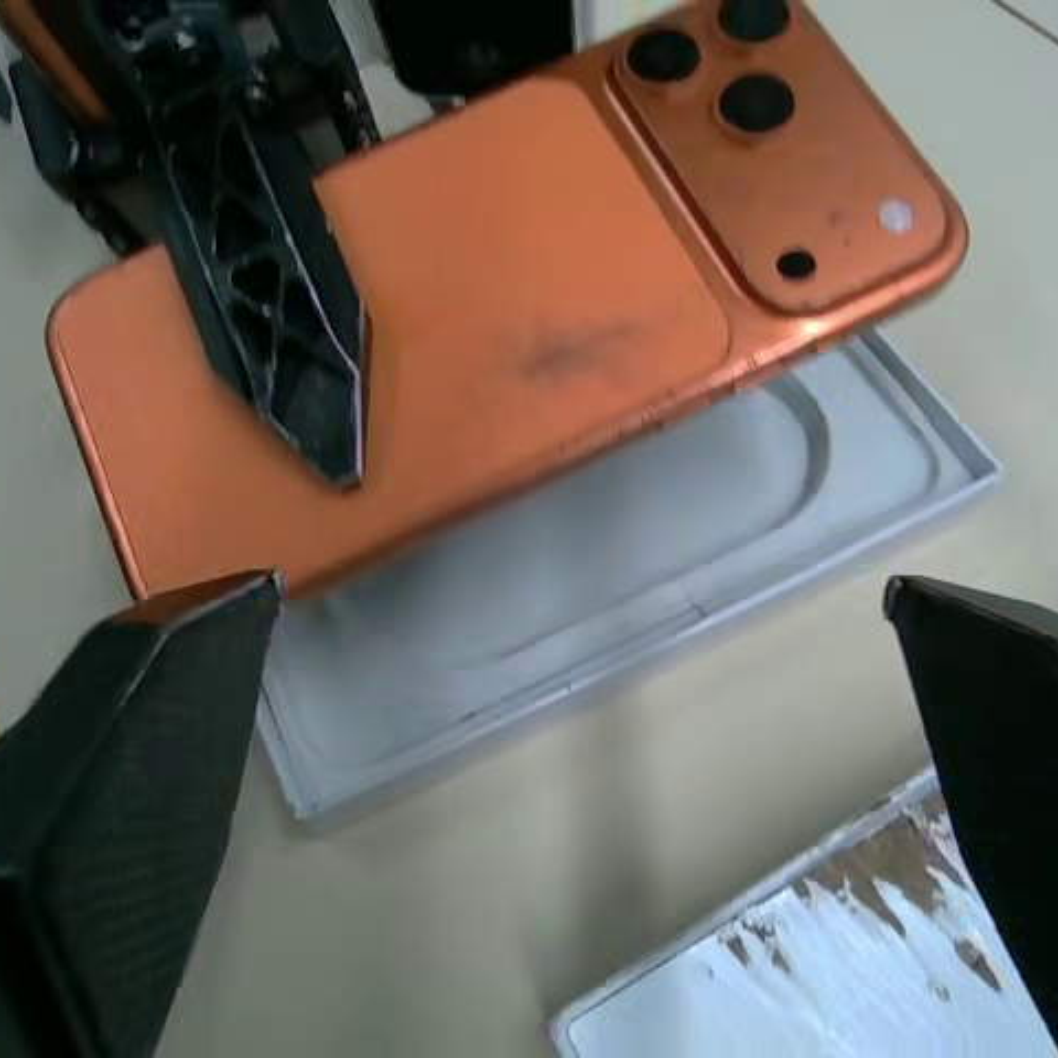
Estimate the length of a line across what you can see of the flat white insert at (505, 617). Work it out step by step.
Real span ≈ 17.9 cm
Opposite edges: (266, 735), (943, 403)
Span in pixels = √((943 − 266)² + (735 − 403)²) = 754 px
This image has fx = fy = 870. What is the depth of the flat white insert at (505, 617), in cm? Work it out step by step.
Depth = focal length × real span / span in pixels = 870 × 17.9 / 754 = 20.7 cm
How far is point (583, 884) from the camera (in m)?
0.17
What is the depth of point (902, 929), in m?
0.16
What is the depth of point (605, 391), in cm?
13.8
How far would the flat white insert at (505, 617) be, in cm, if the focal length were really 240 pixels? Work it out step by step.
Depth = focal length × real span / span in pixels = 240 × 17.9 / 754 = 5.7 cm
